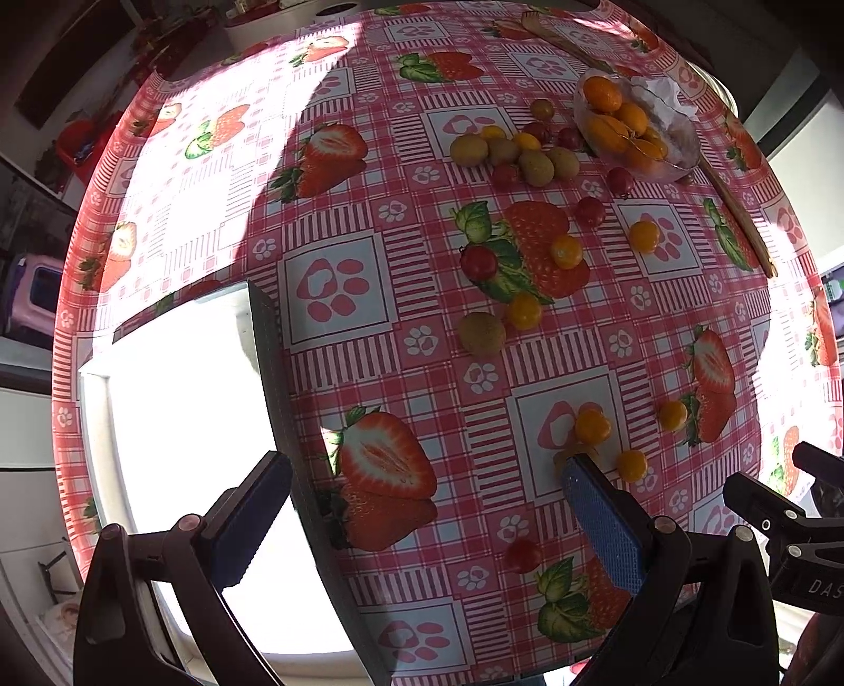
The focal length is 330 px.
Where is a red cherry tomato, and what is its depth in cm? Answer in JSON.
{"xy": [479, 263], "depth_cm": 18.1}
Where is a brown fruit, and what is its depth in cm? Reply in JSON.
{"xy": [537, 170], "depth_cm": 18.6}
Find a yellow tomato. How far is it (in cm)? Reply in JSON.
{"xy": [593, 427], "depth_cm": 16.3}
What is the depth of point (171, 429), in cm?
18.3
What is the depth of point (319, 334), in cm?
19.2
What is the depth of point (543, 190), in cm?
20.6
